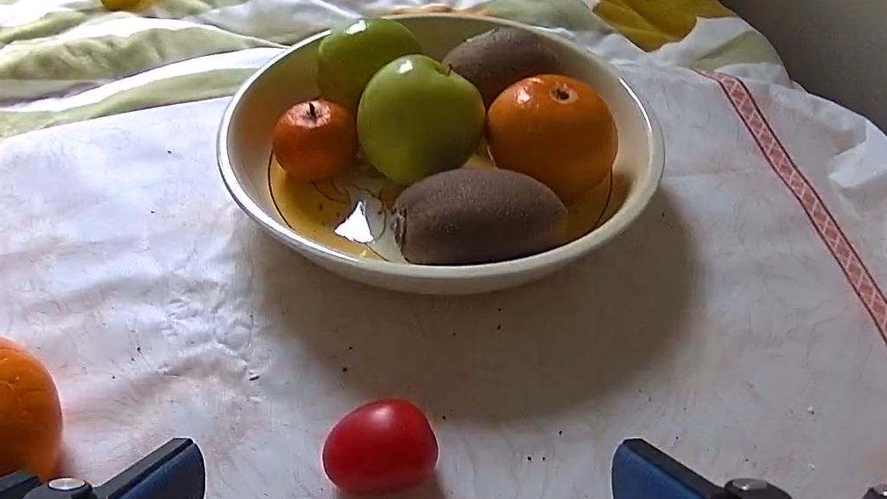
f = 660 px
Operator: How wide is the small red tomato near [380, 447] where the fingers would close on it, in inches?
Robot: Around 1.4 inches
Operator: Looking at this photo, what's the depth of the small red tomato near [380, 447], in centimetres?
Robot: Around 19.5 centimetres
